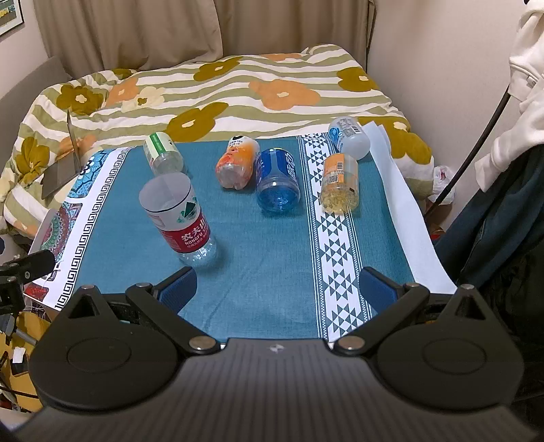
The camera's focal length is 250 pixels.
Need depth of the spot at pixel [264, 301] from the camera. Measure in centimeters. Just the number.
31.2

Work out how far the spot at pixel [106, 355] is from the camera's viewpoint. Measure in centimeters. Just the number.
4.3

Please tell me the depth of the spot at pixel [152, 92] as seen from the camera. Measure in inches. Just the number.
43.8

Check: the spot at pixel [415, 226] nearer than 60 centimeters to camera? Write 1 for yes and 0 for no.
1

